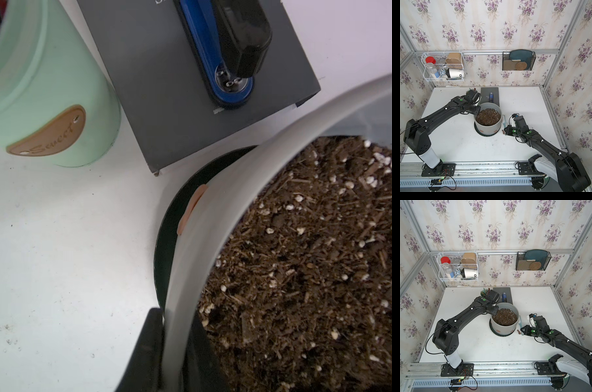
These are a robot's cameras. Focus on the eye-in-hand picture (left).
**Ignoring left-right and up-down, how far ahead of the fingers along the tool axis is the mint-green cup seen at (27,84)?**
0.055 m.

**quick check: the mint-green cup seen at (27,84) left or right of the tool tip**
Left.

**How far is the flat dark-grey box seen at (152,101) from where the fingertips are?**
0.166 m.

